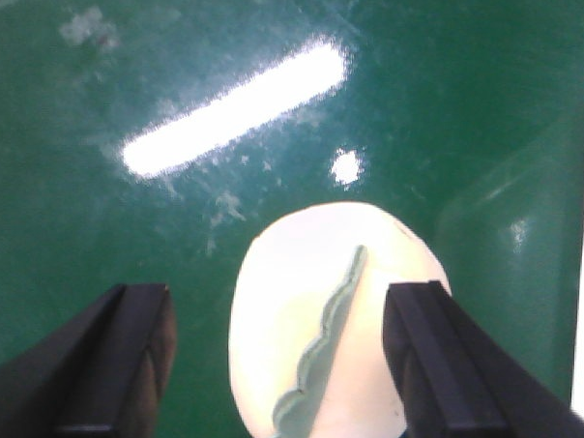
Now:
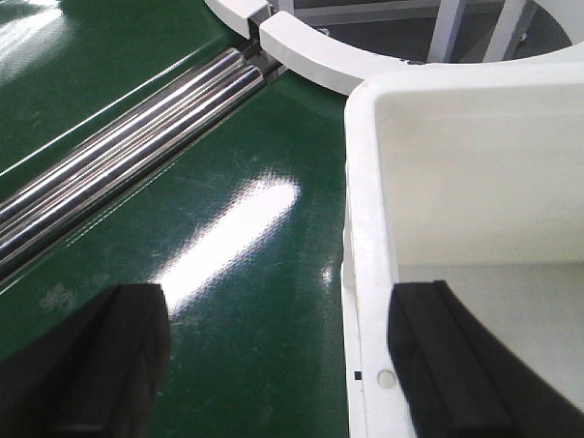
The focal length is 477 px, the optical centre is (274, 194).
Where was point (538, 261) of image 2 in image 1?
out of view
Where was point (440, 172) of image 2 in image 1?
out of view
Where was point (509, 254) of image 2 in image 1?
out of view
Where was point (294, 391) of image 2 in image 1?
[474, 272]
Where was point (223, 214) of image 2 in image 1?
out of view
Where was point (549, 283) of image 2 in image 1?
out of view
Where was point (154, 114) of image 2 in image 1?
out of view
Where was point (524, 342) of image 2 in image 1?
out of view
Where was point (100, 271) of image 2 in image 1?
[166, 3]
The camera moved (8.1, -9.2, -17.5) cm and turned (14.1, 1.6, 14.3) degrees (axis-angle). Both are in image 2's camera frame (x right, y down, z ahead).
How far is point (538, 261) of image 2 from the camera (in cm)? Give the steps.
Match in image 1: out of view, so can't triangulate
Estimated depth ≈ 40.0 cm
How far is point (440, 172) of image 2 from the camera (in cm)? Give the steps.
Match in image 1: out of view, so can't triangulate
Estimated depth ≈ 28.9 cm
